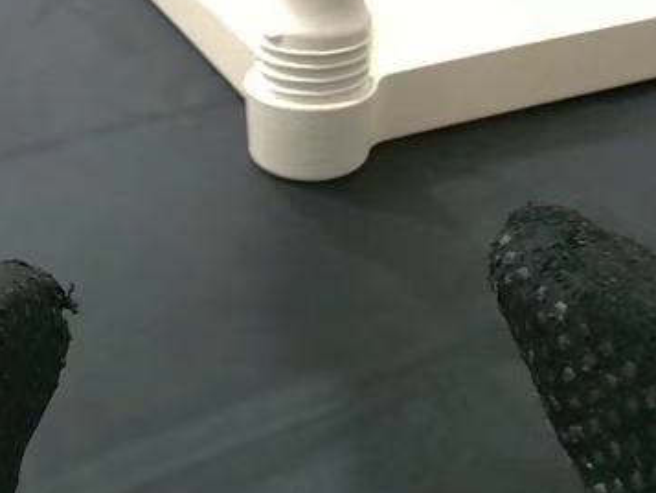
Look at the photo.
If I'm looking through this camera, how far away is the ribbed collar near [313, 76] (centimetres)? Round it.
29 centimetres or so.
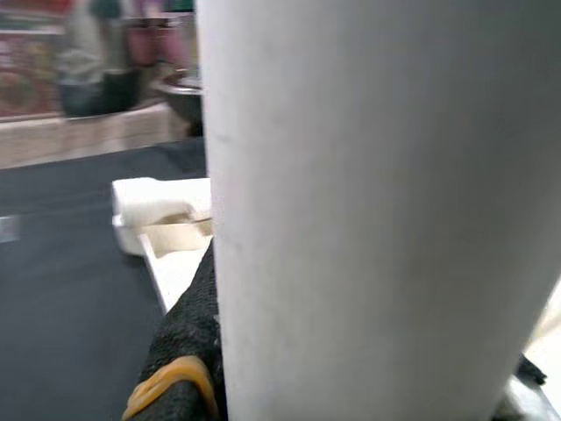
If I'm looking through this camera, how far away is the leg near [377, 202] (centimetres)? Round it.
5 centimetres or so.
